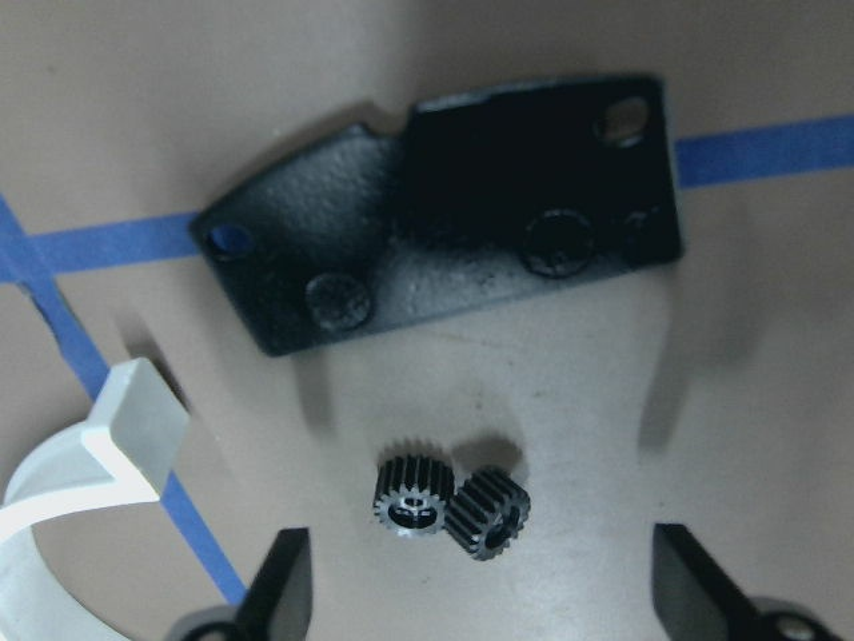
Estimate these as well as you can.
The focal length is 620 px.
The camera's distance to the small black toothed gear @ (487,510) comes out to 156mm.
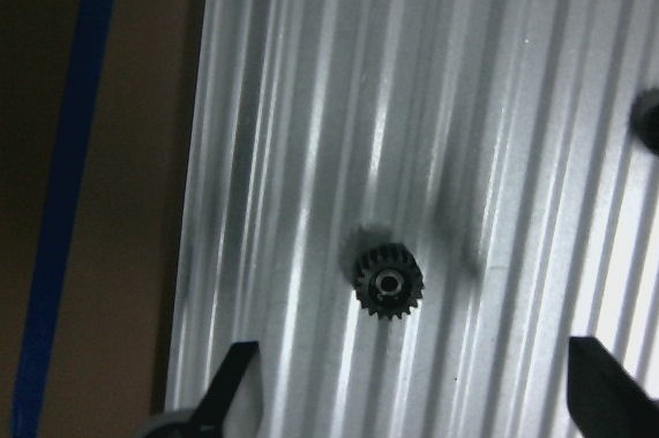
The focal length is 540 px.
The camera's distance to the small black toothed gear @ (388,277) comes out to 168mm.
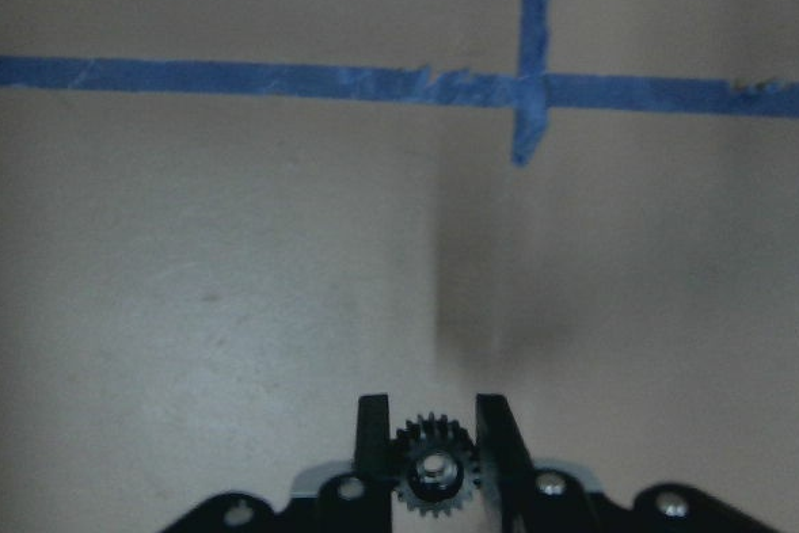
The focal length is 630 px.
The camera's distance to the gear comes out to 150mm.
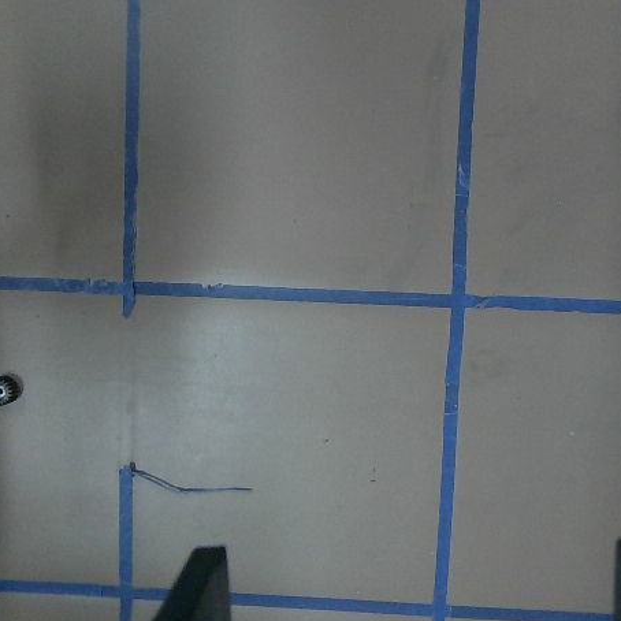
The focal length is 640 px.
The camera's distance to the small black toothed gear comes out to 481mm.
